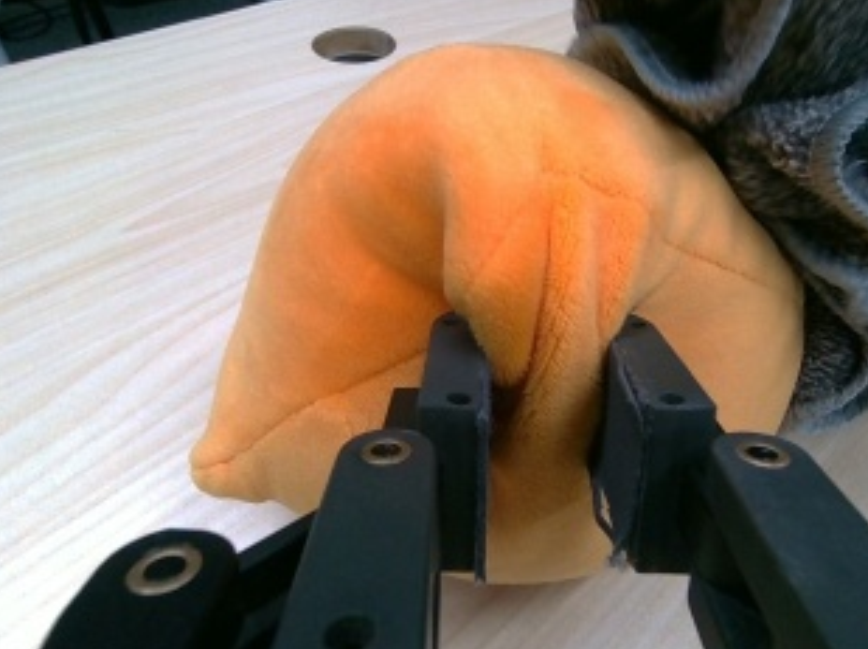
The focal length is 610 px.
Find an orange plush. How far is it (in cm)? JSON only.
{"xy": [501, 195], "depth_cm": 8.8}
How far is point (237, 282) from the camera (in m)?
0.230
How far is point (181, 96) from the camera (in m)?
0.316
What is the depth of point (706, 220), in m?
0.106
